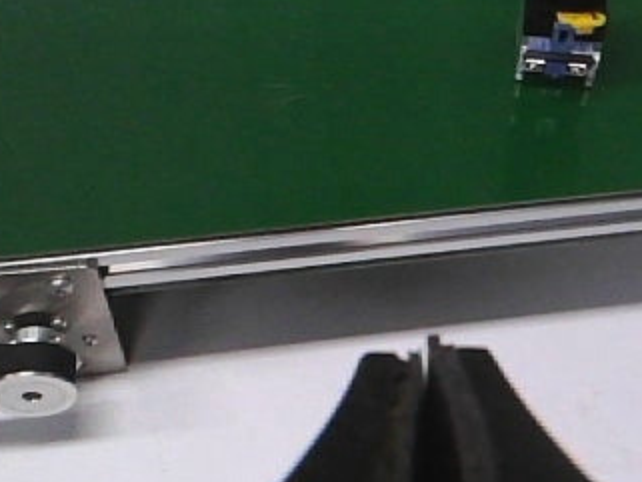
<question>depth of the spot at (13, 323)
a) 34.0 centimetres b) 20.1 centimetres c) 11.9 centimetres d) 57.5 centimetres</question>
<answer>a</answer>
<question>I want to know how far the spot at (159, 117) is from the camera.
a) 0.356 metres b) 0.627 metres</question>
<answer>a</answer>
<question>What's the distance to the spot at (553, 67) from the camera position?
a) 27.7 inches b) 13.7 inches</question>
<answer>b</answer>
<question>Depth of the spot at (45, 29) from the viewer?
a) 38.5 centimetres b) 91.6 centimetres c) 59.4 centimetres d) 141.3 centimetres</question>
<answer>a</answer>
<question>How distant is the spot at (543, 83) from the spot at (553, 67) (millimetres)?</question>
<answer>12 millimetres</answer>
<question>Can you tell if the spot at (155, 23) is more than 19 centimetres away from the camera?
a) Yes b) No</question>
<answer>a</answer>
